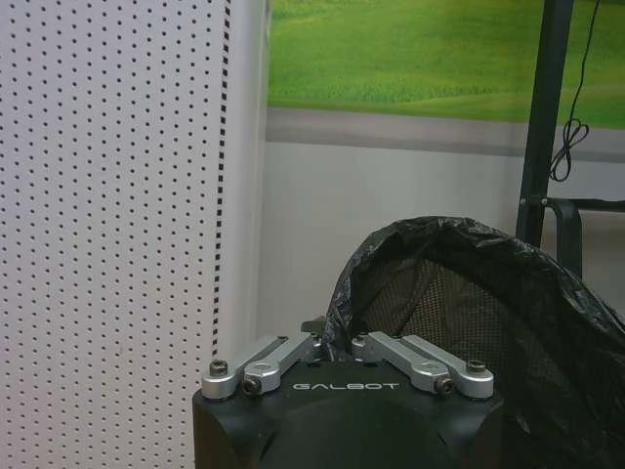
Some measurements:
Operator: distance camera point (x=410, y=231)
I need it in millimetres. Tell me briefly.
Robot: About 260 millimetres.
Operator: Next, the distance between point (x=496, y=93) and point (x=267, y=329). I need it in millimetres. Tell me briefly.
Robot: approx 854 millimetres
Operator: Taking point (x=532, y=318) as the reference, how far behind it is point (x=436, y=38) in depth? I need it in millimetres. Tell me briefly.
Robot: 668 millimetres more distance.
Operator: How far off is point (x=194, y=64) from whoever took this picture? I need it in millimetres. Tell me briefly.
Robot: Approximately 449 millimetres.
